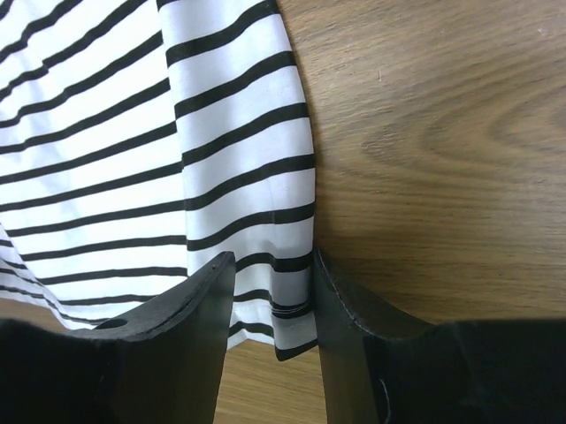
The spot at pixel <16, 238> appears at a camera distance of 235 millimeters.
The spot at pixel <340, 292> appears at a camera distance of 95 millimeters.
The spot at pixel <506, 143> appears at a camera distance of 99 millimeters.
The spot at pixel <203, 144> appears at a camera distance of 132 millimeters.
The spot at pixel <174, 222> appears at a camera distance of 165 millimeters.
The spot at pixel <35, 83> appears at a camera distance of 179 millimeters.
